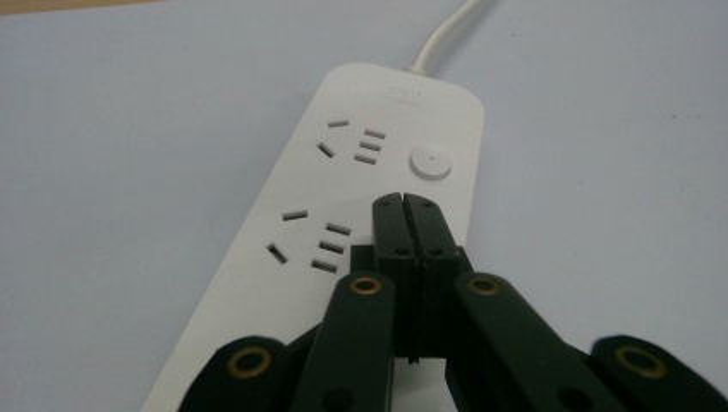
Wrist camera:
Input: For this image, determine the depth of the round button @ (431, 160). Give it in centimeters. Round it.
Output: 13 centimeters
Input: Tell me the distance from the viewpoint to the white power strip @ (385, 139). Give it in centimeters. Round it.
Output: 14 centimeters
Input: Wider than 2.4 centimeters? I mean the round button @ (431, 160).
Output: no
